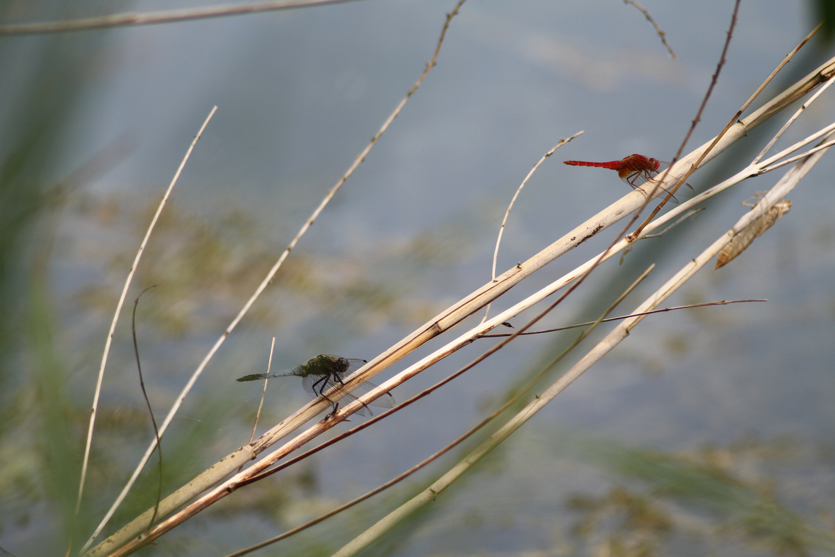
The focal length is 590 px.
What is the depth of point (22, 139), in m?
0.107
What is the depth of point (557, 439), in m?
0.168
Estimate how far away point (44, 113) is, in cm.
10.6
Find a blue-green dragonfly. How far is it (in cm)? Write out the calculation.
Position in the image: (331, 379)
Edges: (239, 377), (390, 394)
Span in the image = √((390 - 239)² + (394 - 377)²) = 152 px
Real span ≈ 6.1 cm
Distance = focal length · real span / span in the image = 590 · 6.1 / 152 = 23.7 cm
